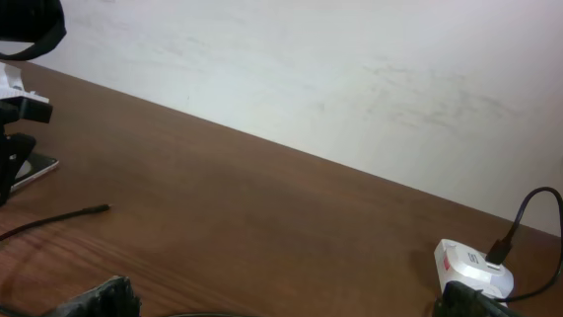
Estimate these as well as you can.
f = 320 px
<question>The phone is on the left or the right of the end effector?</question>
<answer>left</answer>
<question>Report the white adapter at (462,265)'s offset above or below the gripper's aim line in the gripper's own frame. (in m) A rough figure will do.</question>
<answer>down: 0.15m</answer>
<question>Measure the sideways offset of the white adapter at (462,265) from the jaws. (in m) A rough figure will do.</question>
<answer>right: 0.18m</answer>
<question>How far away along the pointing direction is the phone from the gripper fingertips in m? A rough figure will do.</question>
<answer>0.29m</answer>
